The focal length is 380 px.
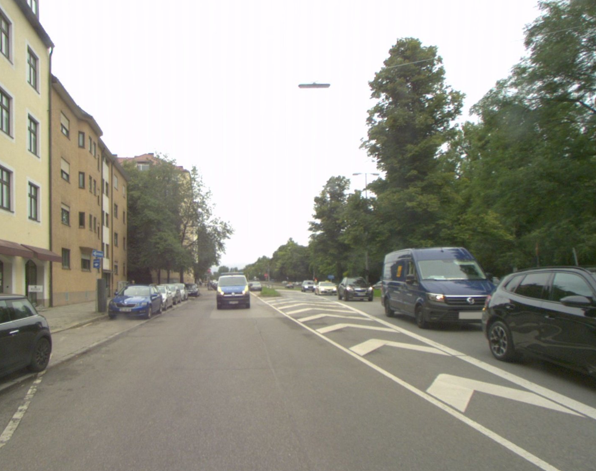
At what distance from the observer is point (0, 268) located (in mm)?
14636

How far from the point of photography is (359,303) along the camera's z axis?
24.4m

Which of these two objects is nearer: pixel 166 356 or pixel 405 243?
pixel 166 356

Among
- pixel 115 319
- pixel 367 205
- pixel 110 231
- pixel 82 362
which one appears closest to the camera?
pixel 82 362

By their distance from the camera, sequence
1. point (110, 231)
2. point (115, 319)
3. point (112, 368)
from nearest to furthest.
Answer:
point (112, 368) < point (115, 319) < point (110, 231)

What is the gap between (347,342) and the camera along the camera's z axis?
33.2 feet

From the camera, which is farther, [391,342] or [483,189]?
[483,189]

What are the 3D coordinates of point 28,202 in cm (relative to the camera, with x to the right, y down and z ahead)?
(-1308, -172, 1677)

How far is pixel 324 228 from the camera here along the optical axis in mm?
57412

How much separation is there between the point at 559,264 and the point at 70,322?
5852 cm

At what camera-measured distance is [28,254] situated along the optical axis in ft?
48.9

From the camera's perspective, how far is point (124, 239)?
3718 cm

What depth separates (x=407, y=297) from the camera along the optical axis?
1348 cm

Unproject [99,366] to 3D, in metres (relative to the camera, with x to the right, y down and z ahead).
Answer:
(-4.01, 2.64, 6.93)

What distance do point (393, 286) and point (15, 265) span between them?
16052 mm

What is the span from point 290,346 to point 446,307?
4.70m

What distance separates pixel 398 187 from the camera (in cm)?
3660

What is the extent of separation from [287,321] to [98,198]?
19731 millimetres

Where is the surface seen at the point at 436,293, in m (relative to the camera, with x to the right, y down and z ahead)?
(3.77, 1.71, 11.94)

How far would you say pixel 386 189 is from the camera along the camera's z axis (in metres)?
36.6

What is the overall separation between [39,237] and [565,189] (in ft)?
75.7

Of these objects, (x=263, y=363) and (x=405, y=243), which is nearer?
(x=263, y=363)

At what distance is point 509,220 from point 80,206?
23794 millimetres
